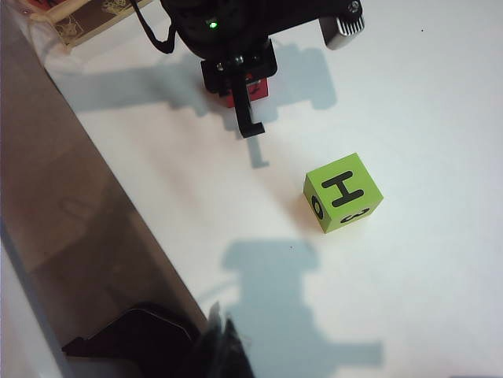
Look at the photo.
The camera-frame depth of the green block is 32.0 cm.
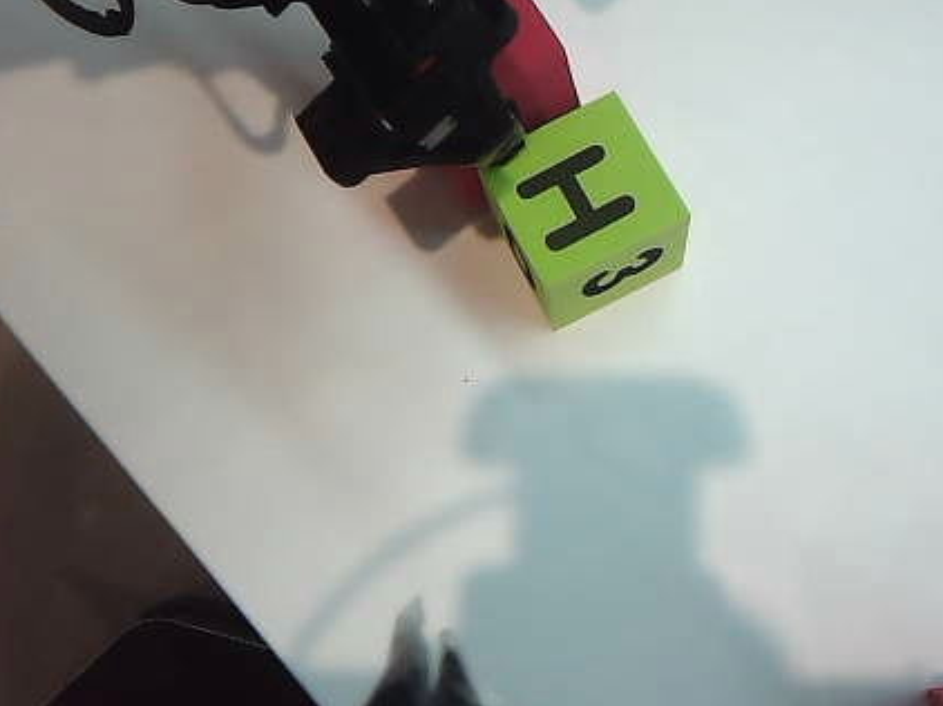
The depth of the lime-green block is 31.7 cm.
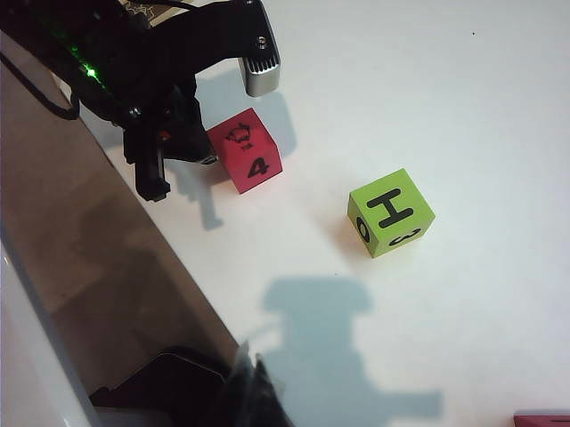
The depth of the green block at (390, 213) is 33.0 cm.
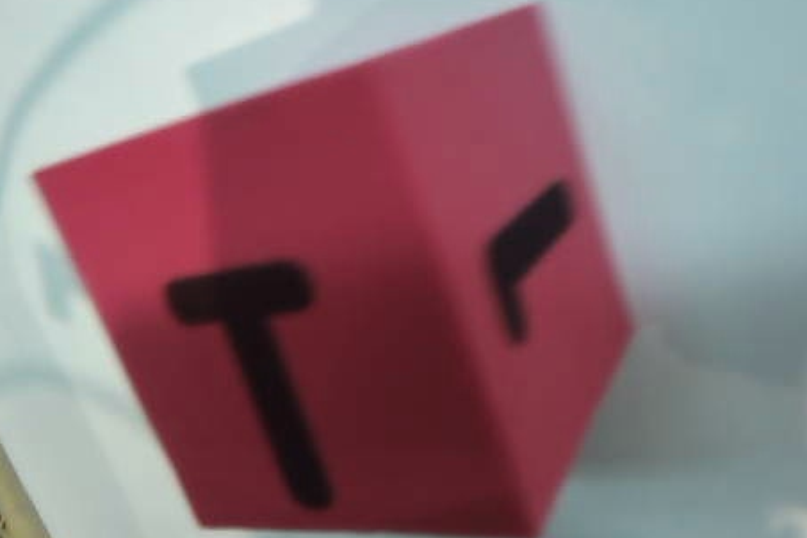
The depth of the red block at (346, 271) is 7.9 cm.
